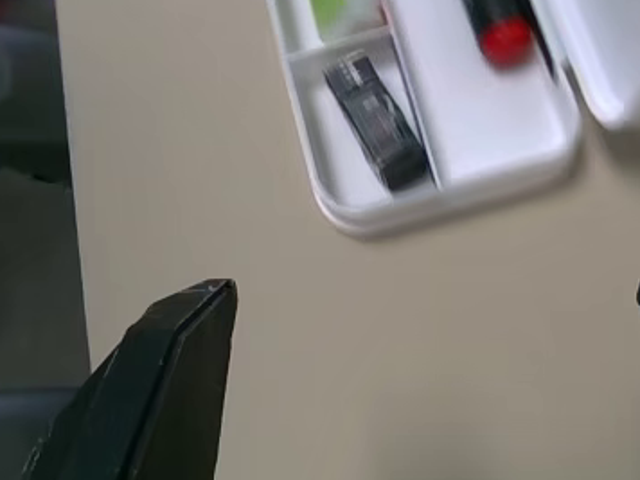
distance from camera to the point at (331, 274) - 23 cm
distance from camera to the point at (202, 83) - 26 cm
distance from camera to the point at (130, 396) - 9 cm
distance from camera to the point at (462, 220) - 22 cm
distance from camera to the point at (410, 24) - 25 cm
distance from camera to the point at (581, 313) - 21 cm
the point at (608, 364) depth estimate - 20 cm
